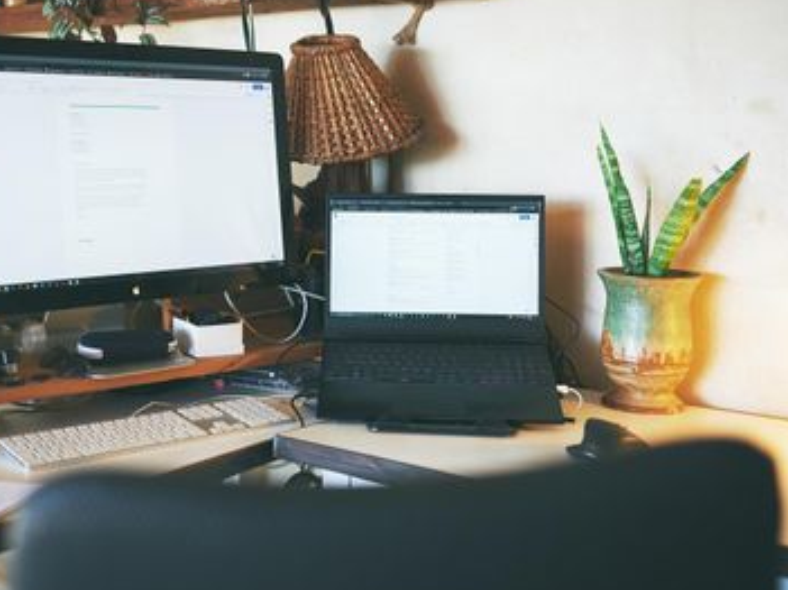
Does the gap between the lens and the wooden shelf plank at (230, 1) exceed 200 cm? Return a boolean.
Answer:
True
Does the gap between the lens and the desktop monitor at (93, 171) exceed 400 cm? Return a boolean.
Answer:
False
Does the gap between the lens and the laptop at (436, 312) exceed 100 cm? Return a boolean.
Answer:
True
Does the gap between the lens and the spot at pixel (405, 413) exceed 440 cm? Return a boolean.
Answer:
False
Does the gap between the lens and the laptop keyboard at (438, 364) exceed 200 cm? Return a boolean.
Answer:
True
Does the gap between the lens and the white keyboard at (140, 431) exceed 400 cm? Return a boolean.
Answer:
False
